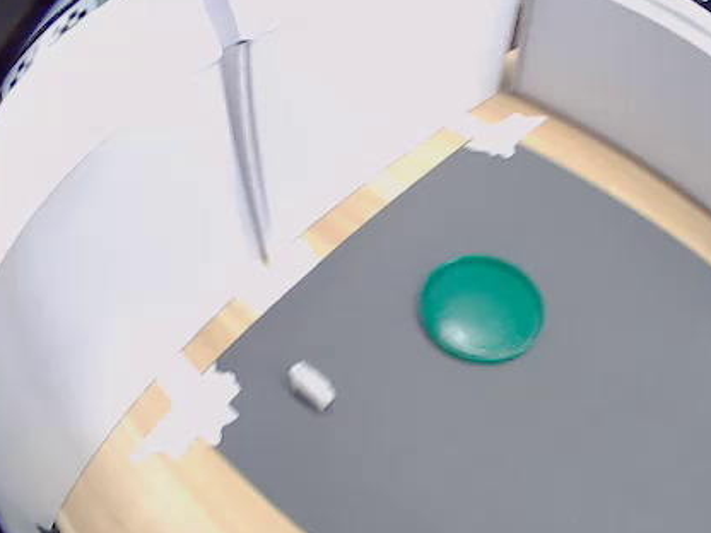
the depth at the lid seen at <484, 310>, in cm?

32.2

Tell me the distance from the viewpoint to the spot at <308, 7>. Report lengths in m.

0.235

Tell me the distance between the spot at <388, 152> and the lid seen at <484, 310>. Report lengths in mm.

168

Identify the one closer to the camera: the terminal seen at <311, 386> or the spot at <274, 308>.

terminal seen at <311, 386>

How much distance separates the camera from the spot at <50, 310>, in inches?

7.4

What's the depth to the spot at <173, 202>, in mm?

242

